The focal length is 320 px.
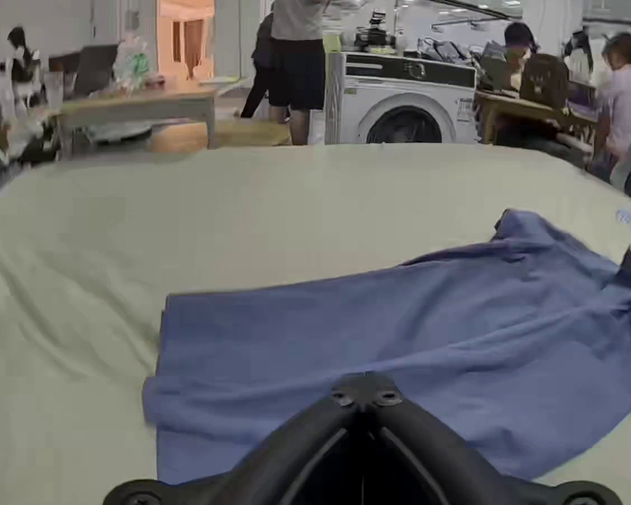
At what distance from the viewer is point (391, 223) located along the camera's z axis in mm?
519

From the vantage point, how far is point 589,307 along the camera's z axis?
0.303 meters

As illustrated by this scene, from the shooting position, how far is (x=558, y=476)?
0.557 feet

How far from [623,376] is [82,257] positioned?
0.737 metres

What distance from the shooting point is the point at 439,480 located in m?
0.060

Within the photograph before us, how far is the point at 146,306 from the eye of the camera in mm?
343

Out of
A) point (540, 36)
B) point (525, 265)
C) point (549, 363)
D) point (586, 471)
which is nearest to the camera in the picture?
point (586, 471)

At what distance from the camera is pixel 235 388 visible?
0.845 feet

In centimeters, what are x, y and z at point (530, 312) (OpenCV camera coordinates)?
(25.7, 7.8, 32.3)

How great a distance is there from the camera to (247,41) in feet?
15.859

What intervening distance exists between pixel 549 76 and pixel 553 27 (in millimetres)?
5535

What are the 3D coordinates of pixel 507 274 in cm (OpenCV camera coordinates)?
(25.5, 3.2, 37.5)

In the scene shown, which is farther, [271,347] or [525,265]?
[525,265]

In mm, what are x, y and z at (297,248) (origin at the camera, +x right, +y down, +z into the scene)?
(-26, -5, 456)

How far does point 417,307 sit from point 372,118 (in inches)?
41.95

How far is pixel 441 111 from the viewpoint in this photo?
1.192 meters

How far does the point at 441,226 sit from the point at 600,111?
134.3 centimetres

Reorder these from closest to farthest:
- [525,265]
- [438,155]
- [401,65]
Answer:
[525,265], [438,155], [401,65]

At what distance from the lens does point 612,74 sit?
2.845 feet

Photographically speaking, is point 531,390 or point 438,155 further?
point 438,155

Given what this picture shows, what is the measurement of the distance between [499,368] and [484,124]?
134.6 centimetres

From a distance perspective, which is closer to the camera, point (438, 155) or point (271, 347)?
point (271, 347)

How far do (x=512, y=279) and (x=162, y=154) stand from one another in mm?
948
